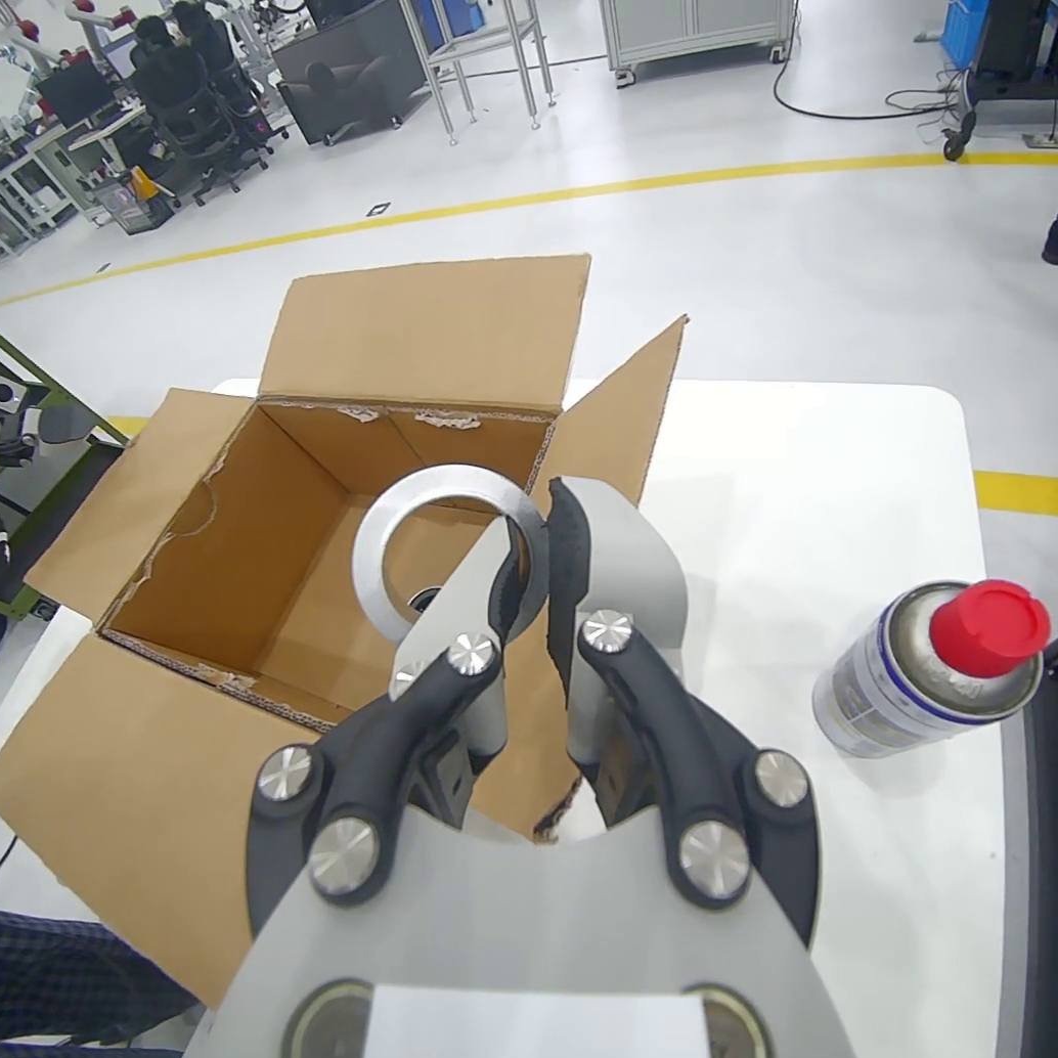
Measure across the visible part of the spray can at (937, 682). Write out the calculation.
Physical size ≈ 6.2 cm
Endpoints: (906, 593), (955, 733)
Size in pixels = √((955 − 906)² + (733 − 593)²) = 148 px
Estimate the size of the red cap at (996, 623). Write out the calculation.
Physical size ≈ 4.0 cm
Endpoints: (944, 660), (1033, 599)
Size in pixels = √((1033 − 944)² + (660 − 599)²) = 108 px
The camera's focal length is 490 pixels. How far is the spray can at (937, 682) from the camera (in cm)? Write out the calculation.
Distance from the camera = focal length × physical size / size in pixels = 490 × 6.2 / 148 = 20.5 cm
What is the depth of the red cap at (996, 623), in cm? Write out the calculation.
Distance from the camera = focal length × physical size / size in pixels = 490 × 4.0 / 108 = 18.1 cm
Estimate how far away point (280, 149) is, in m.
3.69
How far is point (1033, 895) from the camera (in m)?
0.59
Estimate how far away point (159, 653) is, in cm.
32.6
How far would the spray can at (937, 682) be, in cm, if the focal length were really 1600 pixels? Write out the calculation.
Distance from the camera = focal length × physical size / size in pixels = 1600 × 6.2 / 148 = 67.0 cm
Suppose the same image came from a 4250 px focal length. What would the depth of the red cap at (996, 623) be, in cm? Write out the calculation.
Distance from the camera = focal length × physical size / size in pixels = 4250 × 4.0 / 108 = 157.4 cm
